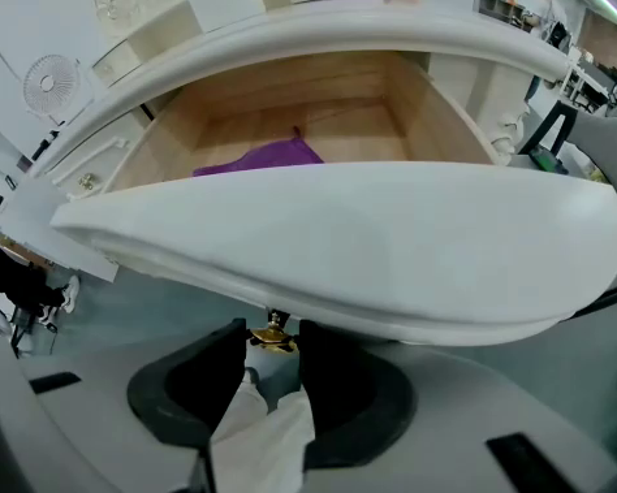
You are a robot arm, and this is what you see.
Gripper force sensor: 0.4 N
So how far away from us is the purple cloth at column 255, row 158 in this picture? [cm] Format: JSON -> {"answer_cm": 21.0}
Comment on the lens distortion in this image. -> Strong, wide-angle curvature
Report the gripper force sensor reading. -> 0.4 N
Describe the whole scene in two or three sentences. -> A white piece of furniture has its drawer pulled out, showing a bare wooden interior with a purple cloth inside. Dark gripper fingers at the bottom of the view are at a gold knob on the drawer's front. A white fan, a person's legs and other items are visible around the room in the background.
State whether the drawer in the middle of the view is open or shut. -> Open
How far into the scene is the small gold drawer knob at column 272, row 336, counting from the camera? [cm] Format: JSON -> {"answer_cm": 10.3}
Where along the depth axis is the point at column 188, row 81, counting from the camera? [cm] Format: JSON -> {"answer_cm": 12.2}
